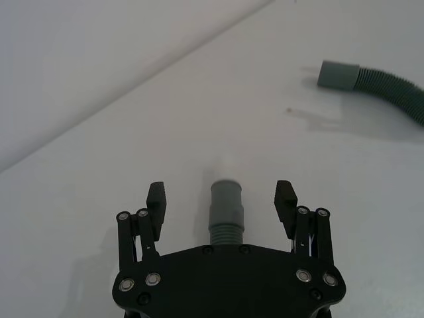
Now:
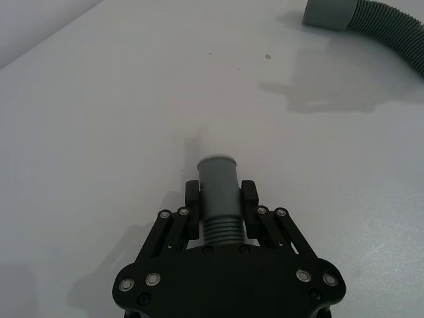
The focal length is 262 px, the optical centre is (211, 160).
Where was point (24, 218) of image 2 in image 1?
[95, 226]
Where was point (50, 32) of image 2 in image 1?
[120, 93]
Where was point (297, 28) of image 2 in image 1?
[313, 89]
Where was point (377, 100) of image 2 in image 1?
[383, 144]
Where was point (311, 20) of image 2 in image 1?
[323, 82]
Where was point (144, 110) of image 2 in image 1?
[190, 149]
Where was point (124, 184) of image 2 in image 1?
[172, 204]
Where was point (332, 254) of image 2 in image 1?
[345, 266]
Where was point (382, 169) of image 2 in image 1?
[388, 199]
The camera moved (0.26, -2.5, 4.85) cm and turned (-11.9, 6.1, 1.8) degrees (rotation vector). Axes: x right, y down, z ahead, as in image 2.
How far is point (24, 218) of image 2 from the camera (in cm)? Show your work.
Same point in image 1: (95, 226)
Lens distortion: small
Without the rotation = (95, 226) rotated by (11.9, -6.1, -1.8) degrees = (66, 176)
Parallax in x = 66 - 24 = 42 px
Pixels from centre = 66 - 211 = -145 px
Depth = (focal length · move right - pixels from centre · move ahead) / parallax = (262 · 0.26 - (-145) · 4.85) / 42 = (68.12 - (-703.25)) / 42 = 771.37 / 42 = 18.4 cm
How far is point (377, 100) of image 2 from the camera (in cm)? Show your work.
Same point in image 1: (383, 144)
Lens distortion: small
Without the rotation = (383, 144) rotated by (11.9, -6.1, -1.8) degrees = (349, 86)
Parallax in x = 349 - 377 = -28 px
Pixels from centre = 349 - 211 = 138 px
Depth = (focal length · move right - pixels from centre · move ahead) / parallax = (262 · 0.26 - 138 · 4.85) / (-28) = (68.12 - 669.3) / (-28) = -601.18 / (-28) = 21.5 cm
